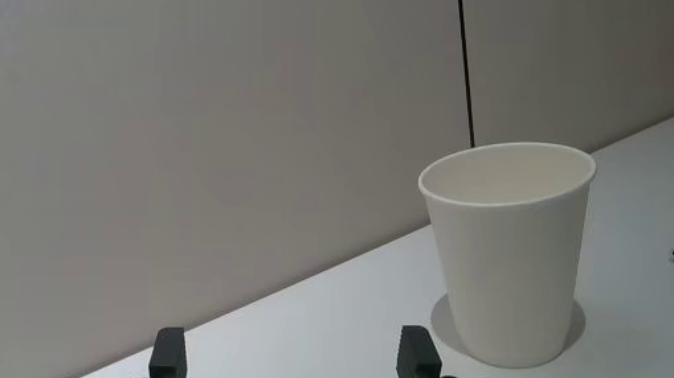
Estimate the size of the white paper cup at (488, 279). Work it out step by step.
Actual span ≈ 13.0 cm
Opposite edges: (476, 357), (512, 142)
Span in pixels = sqrt((512 - 476)^2 + (357 - 142)^2) = 218 px
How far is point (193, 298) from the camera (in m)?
0.42
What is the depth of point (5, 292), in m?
0.36
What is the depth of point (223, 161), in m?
0.40
